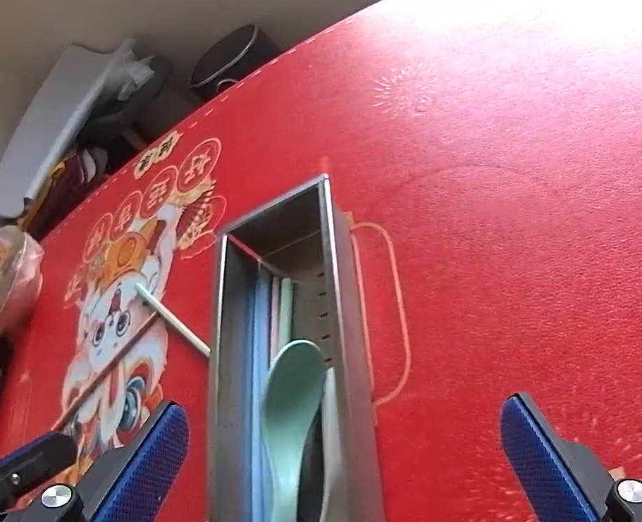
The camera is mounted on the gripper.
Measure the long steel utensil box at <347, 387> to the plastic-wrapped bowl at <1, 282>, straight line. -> roughly 72 cm
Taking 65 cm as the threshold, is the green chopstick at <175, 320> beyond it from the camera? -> no
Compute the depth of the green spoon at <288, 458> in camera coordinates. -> roughly 21 cm
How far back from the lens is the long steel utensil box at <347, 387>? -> roughly 20 cm
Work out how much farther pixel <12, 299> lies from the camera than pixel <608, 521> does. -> roughly 51 cm
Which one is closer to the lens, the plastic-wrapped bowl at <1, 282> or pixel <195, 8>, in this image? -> the plastic-wrapped bowl at <1, 282>
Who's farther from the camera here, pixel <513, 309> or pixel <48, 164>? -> pixel <48, 164>
